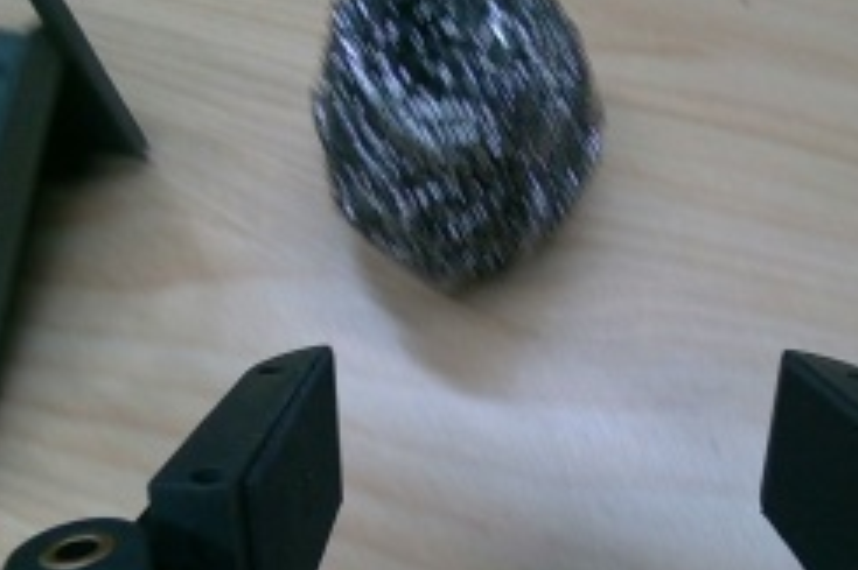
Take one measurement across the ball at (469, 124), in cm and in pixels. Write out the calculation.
Real size ~ 5.5 cm
Endpoints: (316, 124), (600, 124)
Size in the image = 600 - 316 = 284 px
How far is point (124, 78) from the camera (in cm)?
20.2
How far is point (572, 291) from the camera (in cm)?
16.6
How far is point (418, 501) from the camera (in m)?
0.147
